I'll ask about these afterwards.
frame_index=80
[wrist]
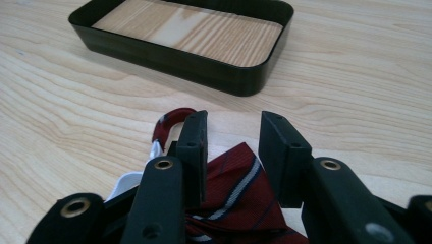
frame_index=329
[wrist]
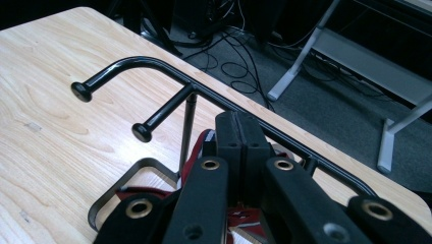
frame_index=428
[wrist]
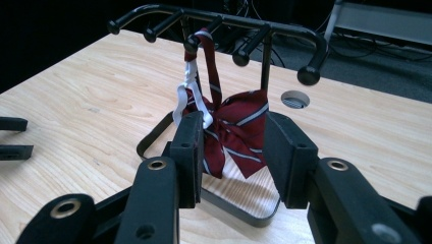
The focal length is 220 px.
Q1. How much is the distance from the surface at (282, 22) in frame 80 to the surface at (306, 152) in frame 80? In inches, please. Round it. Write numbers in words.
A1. Seven inches.

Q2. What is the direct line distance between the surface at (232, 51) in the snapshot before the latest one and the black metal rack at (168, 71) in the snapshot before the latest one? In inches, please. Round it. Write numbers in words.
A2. Sixty-four inches.

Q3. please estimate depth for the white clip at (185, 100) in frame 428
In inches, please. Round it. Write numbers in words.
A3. Nine inches.

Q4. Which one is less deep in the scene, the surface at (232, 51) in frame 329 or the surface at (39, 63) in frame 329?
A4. The surface at (39, 63) in frame 329.

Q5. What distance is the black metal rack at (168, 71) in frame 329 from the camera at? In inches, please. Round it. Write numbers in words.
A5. Six inches.

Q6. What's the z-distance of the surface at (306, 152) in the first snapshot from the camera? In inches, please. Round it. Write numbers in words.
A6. Three inches.

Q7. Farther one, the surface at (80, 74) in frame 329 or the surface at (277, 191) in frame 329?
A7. The surface at (80, 74) in frame 329.

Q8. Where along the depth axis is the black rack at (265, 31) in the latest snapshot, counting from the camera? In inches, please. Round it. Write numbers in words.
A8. Seven inches.

